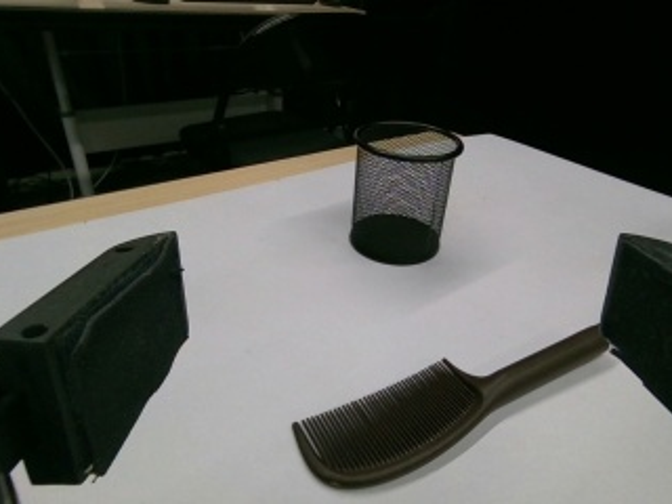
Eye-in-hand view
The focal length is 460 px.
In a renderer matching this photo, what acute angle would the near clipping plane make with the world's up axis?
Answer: 32°
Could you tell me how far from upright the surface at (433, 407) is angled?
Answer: 81°
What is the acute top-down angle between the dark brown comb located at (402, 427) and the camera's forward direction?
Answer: 62°
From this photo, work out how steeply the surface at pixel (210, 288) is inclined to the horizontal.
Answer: 0°
